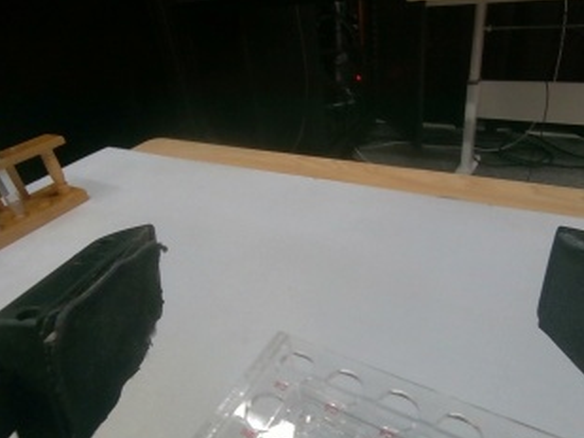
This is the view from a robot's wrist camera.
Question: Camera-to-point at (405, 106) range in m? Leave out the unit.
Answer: 1.766

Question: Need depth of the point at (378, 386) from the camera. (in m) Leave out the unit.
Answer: 0.173

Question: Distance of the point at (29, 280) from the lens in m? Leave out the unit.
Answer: 0.395

